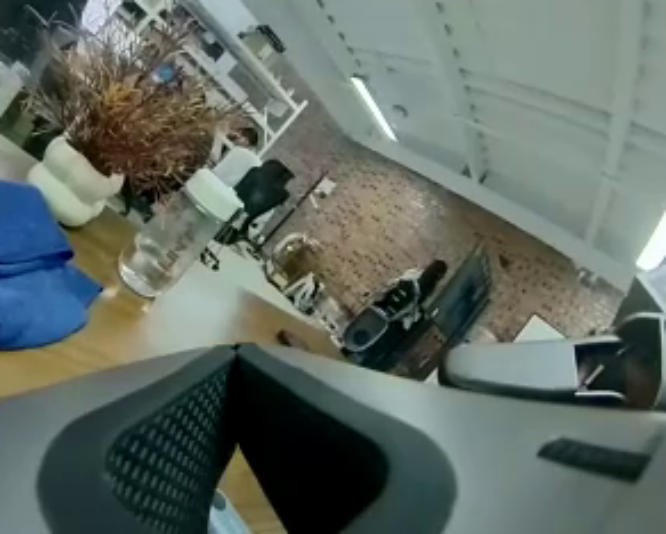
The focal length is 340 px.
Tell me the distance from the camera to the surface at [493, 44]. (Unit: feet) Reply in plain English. It's roughly 7.8 ft from the lens.
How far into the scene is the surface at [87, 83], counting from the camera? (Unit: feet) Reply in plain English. Depth: 0.8 ft.
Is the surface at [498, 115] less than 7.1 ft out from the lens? no
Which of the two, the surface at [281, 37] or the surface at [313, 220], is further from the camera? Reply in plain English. The surface at [313, 220] is the more distant one.
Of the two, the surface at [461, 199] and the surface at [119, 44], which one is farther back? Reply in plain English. The surface at [461, 199], I'd say.
